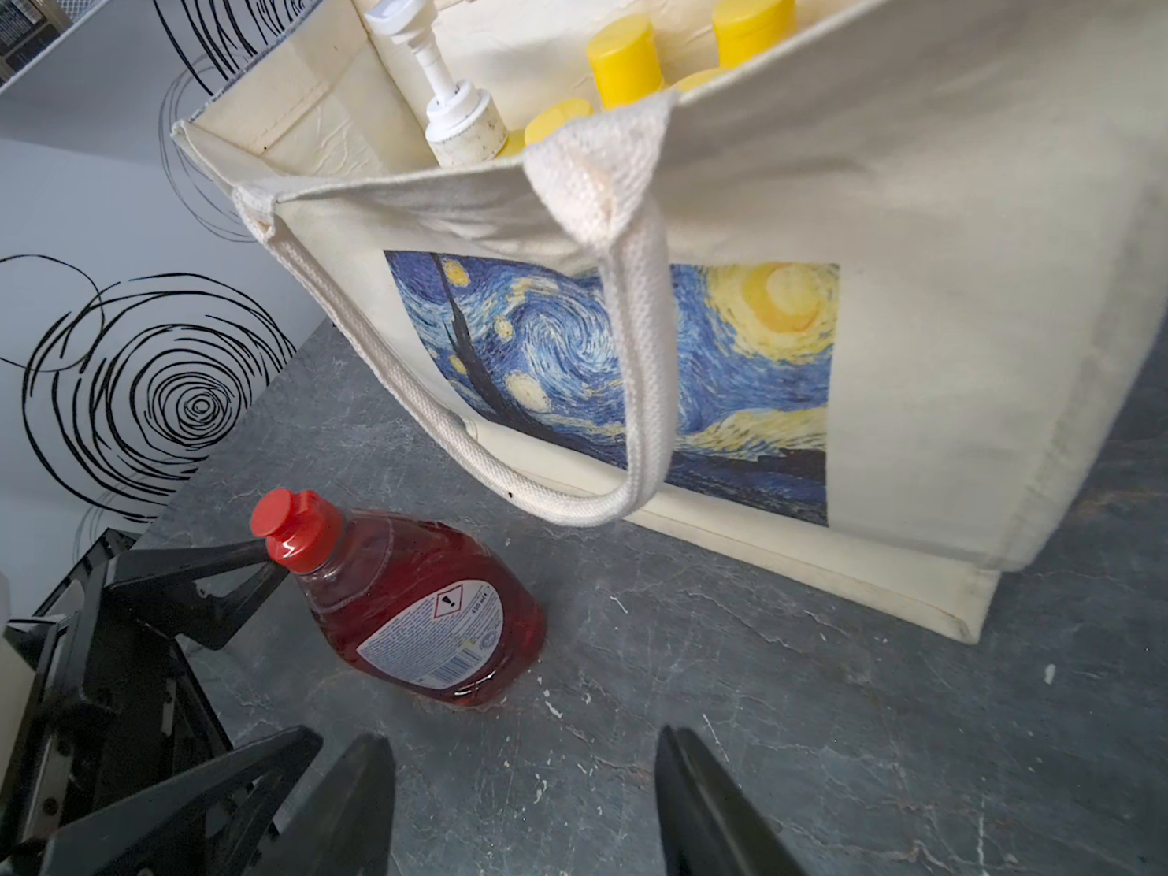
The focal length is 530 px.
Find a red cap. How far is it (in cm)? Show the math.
Location: (298, 523)
Edges: (259, 501), (331, 552)
Size in the image = √((331 − 259)² + (552 − 501)²) = 88 px
Actual size ≈ 3.5 cm
Distance = focal length × actual size / size in the image = 530 × 3.5 / 88 = 21.1 cm
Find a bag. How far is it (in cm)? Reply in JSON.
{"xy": [782, 323], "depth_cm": 17.8}
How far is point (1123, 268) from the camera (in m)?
0.108
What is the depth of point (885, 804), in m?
0.243
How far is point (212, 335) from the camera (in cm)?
71.0
